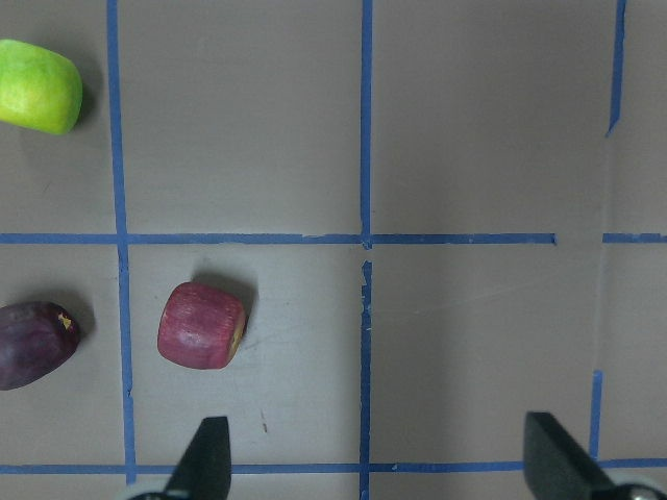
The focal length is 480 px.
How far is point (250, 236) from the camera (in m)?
0.476
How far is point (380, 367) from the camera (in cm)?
49.2
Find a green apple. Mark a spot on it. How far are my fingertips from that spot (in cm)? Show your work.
Where the fingertips would meet: pixel (373, 425), depth ≈ 16.0 cm
Green apple: pixel (40, 80), depth ≈ 39.5 cm
Forward = object depth - fingertip depth = 39.5 - 16.0 = 23.5 cm
Right of the fingertips ≈ -25.5 cm
Down from the fingertips ≈ -19.8 cm
Distance = sqrt(forward^2 + right^2 + down^2) = sqrt(23.5^2 + (-25.5)^2 + (-19.8)^2) = 39.9 cm
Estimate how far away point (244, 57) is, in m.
0.458
